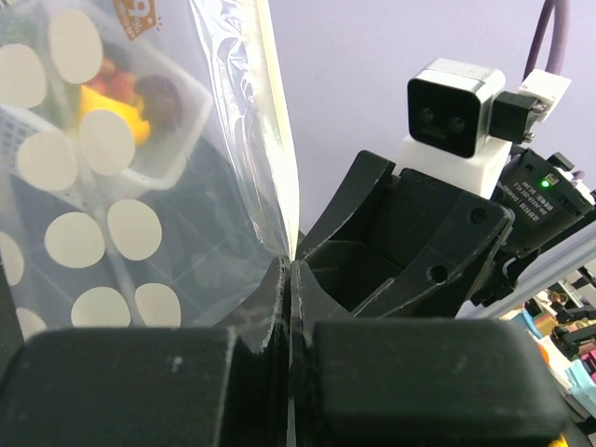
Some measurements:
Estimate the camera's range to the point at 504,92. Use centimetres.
17.4 cm.
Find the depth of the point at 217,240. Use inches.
6.3 in.
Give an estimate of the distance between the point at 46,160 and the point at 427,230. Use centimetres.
17.9 cm.
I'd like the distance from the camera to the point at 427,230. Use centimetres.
18.4 cm.
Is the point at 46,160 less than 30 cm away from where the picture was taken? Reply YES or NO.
YES.
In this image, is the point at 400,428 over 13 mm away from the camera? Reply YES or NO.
YES.
